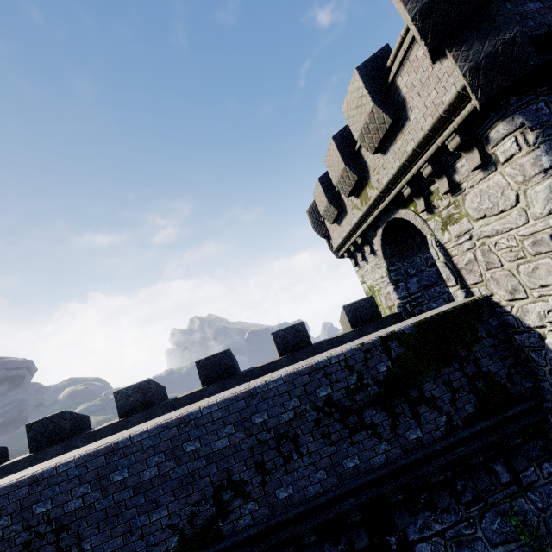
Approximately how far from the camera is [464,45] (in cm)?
490

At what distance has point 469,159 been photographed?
19.4 feet

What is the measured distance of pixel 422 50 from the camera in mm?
5723

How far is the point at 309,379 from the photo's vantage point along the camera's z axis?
6.16 m

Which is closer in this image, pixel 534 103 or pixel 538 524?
pixel 534 103

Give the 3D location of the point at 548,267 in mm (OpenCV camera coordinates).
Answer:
(5177, -155, 5234)

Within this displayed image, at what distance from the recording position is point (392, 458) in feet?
19.2

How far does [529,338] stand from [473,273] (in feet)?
5.84

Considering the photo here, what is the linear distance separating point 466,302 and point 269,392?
5200 mm

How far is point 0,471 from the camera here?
891 cm

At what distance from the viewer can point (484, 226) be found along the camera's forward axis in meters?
6.25

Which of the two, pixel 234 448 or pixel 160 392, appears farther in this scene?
pixel 160 392

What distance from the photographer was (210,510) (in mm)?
5516

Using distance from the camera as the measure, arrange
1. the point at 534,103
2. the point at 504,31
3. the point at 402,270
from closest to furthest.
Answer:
the point at 504,31 < the point at 534,103 < the point at 402,270

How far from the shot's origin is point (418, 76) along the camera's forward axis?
6012 mm

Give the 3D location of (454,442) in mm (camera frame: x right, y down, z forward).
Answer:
(3832, 3572, 5938)

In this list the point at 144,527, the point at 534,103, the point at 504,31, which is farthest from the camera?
the point at 144,527

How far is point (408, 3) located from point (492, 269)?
5.69 metres

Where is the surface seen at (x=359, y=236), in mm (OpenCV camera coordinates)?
(3501, -1651, 11609)

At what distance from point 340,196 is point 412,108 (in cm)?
531

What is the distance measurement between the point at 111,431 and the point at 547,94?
1411 cm

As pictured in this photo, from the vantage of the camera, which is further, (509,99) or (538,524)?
(538,524)

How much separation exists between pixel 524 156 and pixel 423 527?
7849 millimetres
